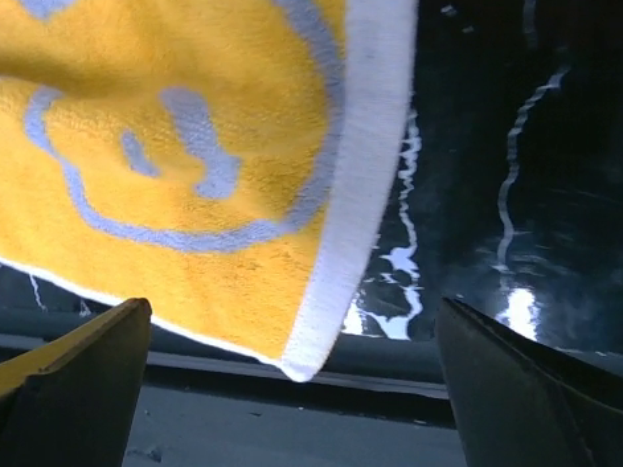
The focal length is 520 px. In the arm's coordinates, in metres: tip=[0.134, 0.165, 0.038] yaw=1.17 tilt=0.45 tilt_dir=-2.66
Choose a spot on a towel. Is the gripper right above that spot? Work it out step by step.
Towel: pixel (155, 110)
Spot straight below the gripper: (318, 266)
Error right in the picture ≈ -0.049 m
Error up in the picture ≈ 0.048 m
Picture right, in the arm's axes = (cos(yaw), sin(yaw)) = (cos(1.17), sin(1.17)) = (0.390, 0.921)
Picture up, in the arm's axes = (-sin(yaw), cos(yaw)) = (-0.921, 0.390)
Move = error right · picture right + error up · picture up = -0.049 · (0.390, 0.921) + 0.048 · (-0.921, 0.390) = (-0.063, -0.026) m
Goal = tip + move = (0.134, 0.165) + (-0.063, -0.026) = (0.071, 0.139) m
Length of the move = √((-0.063)² + (-0.026)²) = 0.068 m
Lined up (within 0.02 m)? 0.068 ≥ 0.02, so no
